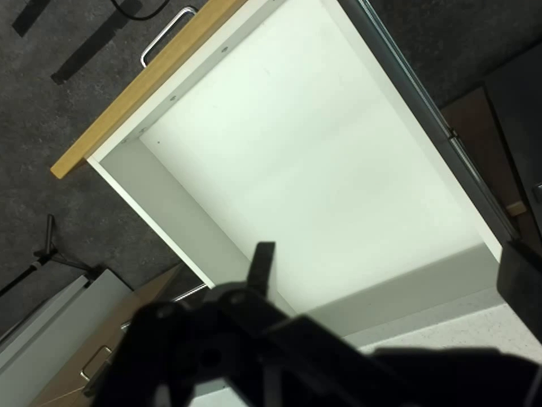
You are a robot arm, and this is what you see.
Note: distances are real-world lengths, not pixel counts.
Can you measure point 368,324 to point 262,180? They're about 267 millimetres apart.
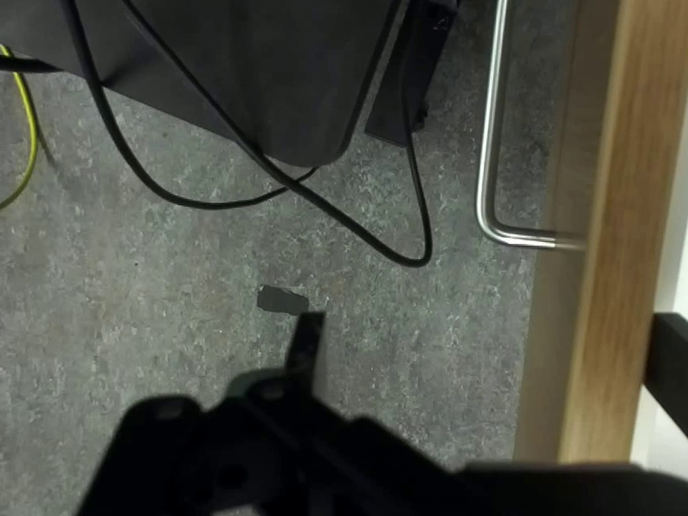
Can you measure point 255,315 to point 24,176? They're about 511 millimetres apart.
